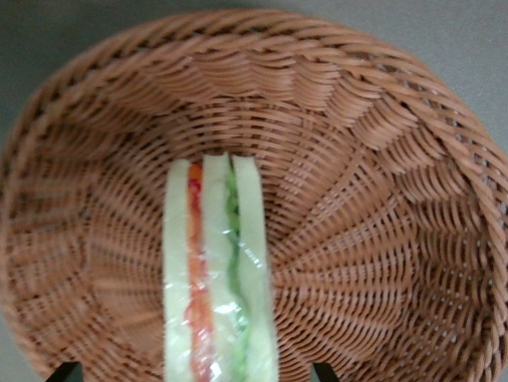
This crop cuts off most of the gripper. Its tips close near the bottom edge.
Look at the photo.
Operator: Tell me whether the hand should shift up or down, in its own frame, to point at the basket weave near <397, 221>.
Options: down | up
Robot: up
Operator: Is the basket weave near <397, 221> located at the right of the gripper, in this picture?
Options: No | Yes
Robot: Yes
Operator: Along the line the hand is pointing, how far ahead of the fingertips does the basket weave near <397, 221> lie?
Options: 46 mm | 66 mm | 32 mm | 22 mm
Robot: 66 mm
